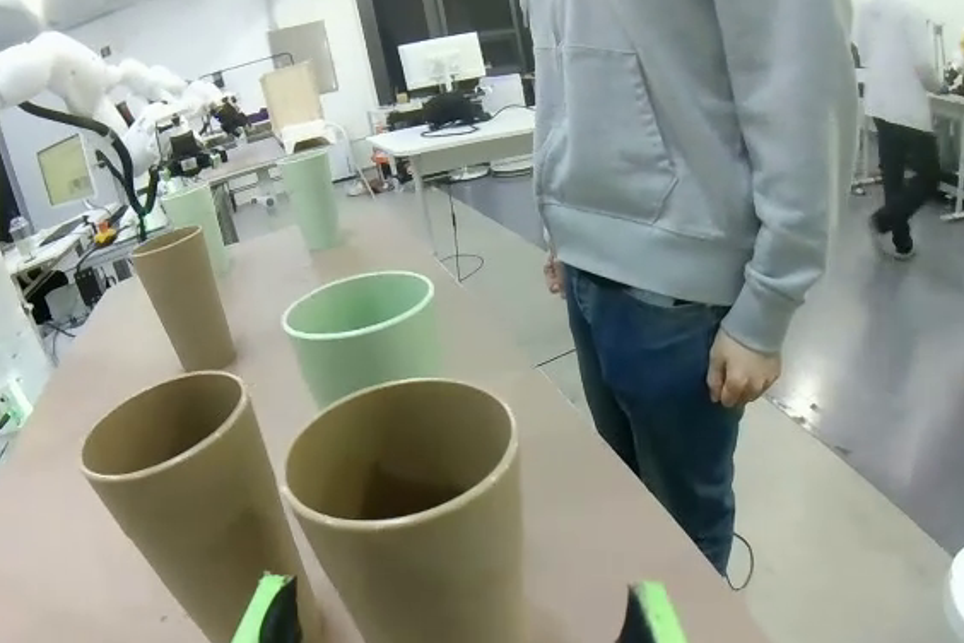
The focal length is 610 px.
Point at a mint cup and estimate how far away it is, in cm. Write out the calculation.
Location: (361, 332)
Opposite edges: (296, 354), (434, 314)
Size in pixels = √((434 − 296)² + (354 − 314)²) = 144 px
True size ≈ 7.8 cm
Distance from the camera = focal length × true size ÷ size in pixels = 610 × 7.8 ÷ 144 = 33.0 cm
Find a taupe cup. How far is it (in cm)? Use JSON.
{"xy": [404, 472], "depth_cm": 27.4}
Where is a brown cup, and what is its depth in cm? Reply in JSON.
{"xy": [171, 264], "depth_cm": 60.9}
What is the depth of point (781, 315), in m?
0.577
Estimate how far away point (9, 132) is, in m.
3.977
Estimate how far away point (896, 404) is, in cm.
167.8
